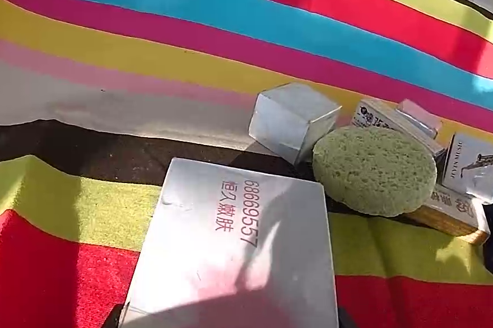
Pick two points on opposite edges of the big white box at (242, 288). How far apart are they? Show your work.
True size ≈ 6.5 cm
Edge pixels: (135, 269), (336, 305)
Apparent size = √((336 − 135)² + (305 − 269)²) = 204 px
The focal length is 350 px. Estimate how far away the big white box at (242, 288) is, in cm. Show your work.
Distance from the camera = focal length × true size ÷ apparent size = 350 × 6.5 ÷ 204 = 11.2 cm
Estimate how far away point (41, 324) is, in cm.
11.2
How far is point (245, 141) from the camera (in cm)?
22.0
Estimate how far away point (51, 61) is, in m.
0.23
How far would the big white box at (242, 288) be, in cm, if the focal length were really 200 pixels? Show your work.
Distance from the camera = focal length × true size ÷ apparent size = 200 × 6.5 ÷ 204 = 6.4 cm
